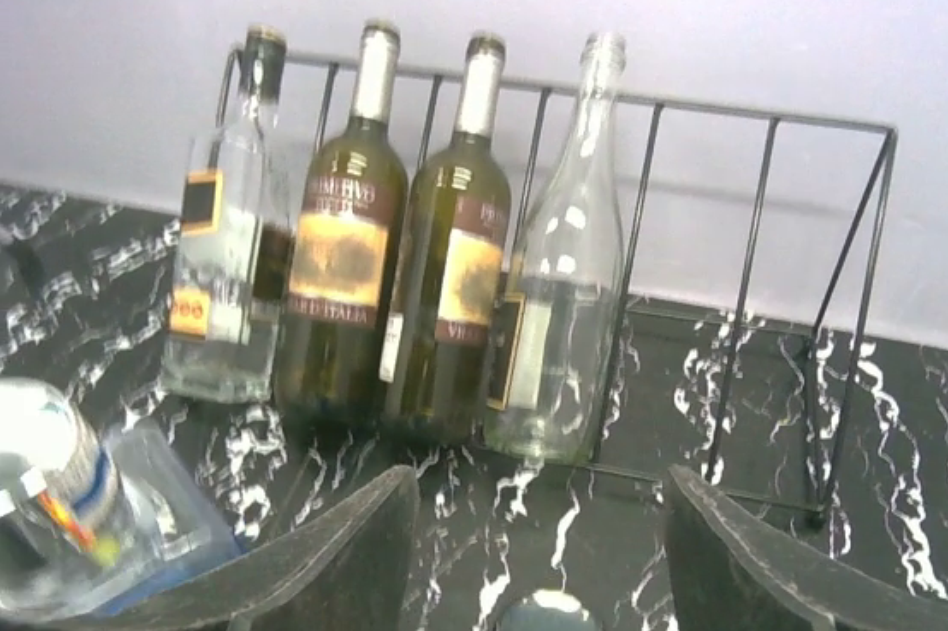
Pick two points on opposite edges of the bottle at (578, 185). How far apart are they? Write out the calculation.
Physical size ≈ 30.3 cm
Endpoints: (535, 459), (602, 35)
Size in the image = sqrt((602 - 535)^2 + (459 - 35)^2) = 429 px
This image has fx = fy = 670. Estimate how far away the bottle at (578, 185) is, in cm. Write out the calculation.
Distance from the camera = focal length * physical size / size in the image = 670 * 30.3 / 429 = 47.3 cm
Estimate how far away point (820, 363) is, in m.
0.61
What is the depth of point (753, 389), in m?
0.58
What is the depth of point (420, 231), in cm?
47.2
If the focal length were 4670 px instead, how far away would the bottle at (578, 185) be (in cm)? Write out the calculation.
Distance from the camera = focal length * physical size / size in the image = 4670 * 30.3 / 429 = 329.8 cm
